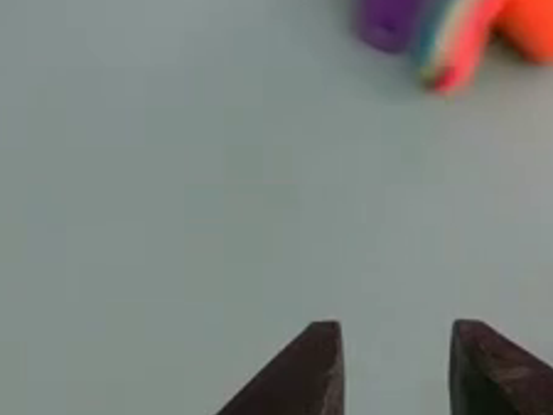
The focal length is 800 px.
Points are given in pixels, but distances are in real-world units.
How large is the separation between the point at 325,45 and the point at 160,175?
12.0cm

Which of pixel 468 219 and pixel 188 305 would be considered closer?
pixel 188 305

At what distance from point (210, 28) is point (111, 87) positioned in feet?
0.202

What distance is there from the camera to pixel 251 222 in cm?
31.2

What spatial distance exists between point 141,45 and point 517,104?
19.3cm

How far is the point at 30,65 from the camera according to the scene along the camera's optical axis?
321 mm

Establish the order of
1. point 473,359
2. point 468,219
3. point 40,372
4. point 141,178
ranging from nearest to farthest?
point 473,359, point 40,372, point 141,178, point 468,219

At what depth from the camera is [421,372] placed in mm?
298

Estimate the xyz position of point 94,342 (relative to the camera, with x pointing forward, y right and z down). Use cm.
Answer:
(26.4, -5.8, 4.4)

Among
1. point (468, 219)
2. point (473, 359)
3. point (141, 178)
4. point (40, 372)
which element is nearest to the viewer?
point (473, 359)

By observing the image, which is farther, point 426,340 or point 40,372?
point 426,340

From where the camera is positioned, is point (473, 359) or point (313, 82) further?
point (313, 82)

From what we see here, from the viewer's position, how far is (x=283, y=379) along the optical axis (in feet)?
0.281

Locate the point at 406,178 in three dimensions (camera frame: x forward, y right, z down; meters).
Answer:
(0.353, 0.058, -0.013)

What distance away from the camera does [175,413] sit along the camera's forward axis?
25.9cm

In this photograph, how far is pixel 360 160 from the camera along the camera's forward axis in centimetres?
35.0

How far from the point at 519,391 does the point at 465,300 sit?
0.250 metres

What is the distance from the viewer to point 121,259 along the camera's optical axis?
28.5cm

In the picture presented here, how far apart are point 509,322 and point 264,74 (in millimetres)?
151

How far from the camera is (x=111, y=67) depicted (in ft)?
1.095

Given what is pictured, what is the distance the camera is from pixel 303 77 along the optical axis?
368 mm

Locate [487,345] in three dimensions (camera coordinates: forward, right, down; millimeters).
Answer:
(95, 25, 17)
